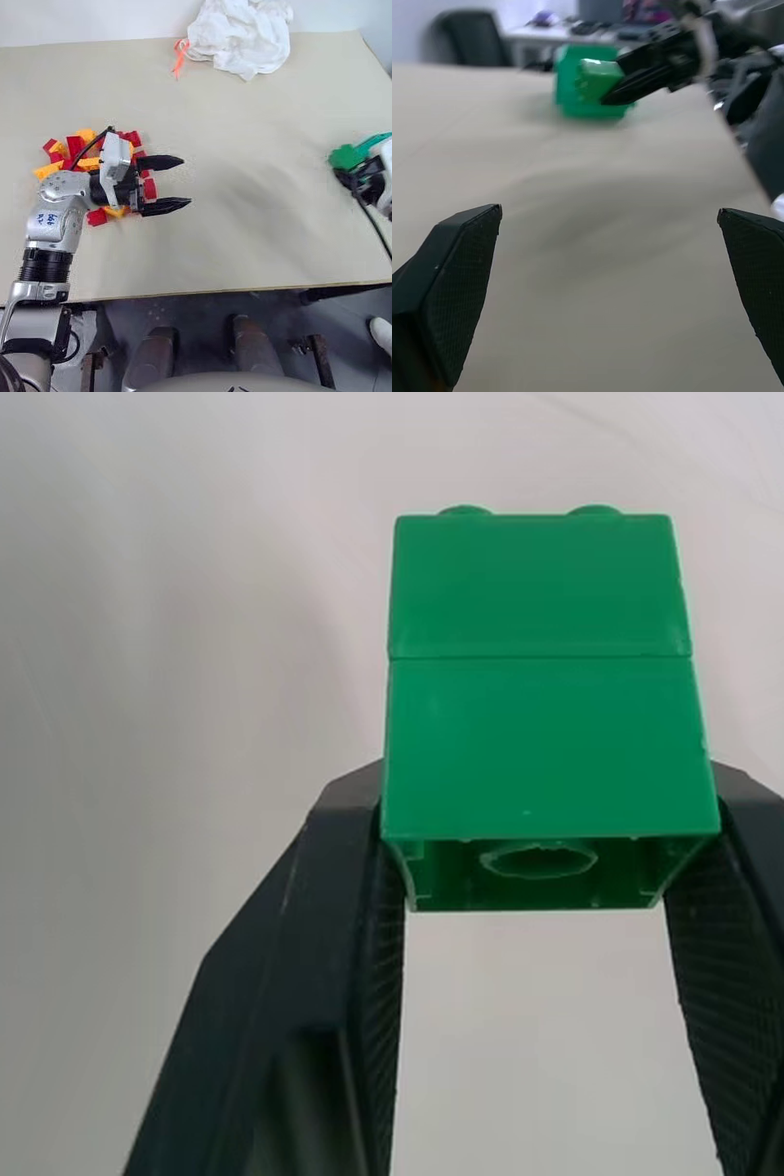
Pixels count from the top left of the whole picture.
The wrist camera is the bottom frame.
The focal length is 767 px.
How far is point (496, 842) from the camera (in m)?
0.076
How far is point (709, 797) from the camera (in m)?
0.072
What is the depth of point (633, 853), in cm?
8.7
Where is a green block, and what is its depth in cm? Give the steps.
Location: (539, 708)
Edges: (388, 711), (701, 706)
Size in pixels = √((701 - 388)² + (711 - 706)²) = 313 px
Actual size ≈ 3.1 cm
Depth = focal length · actual size / size in pixels = 767 · 3.1 / 313 = 7.6 cm
